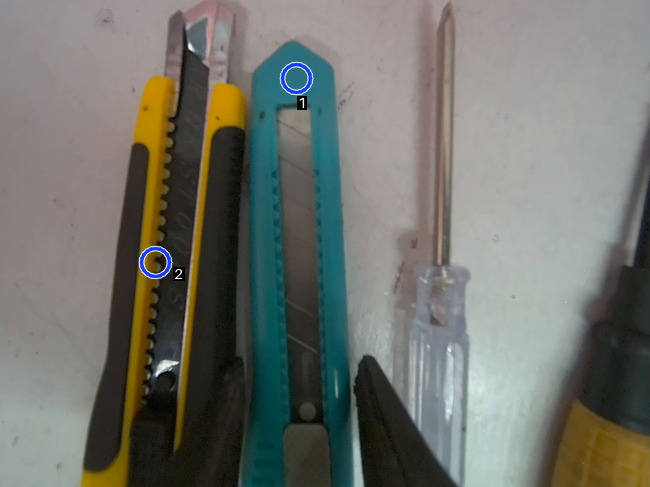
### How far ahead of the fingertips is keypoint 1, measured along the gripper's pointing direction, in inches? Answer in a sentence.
The remaining forward travel before the fingers are even with keypoint 1 is 1.4 inches.

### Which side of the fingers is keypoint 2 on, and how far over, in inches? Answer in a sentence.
The off-center distance of keypoint 2 from the gripper centerline is 1.5 inches to the left.

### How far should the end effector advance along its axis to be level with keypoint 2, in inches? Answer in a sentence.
The forward distance from the fingertips along the gripper's pointing direction to keypoint 2 is 0.5 inches.

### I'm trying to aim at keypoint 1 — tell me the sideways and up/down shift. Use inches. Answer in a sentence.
Aligning the claw with keypoint 1 in the gripper frame takes 0.0 inches to the right and 2.9 inches up.

